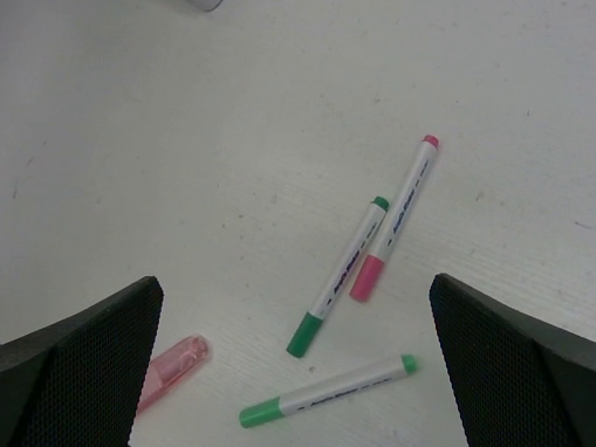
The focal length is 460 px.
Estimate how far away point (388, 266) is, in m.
0.31
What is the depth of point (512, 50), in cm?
31.8
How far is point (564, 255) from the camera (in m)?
0.28
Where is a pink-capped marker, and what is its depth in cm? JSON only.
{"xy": [401, 208], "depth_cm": 30.8}
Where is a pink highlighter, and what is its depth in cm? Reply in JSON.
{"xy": [182, 358], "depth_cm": 32.8}
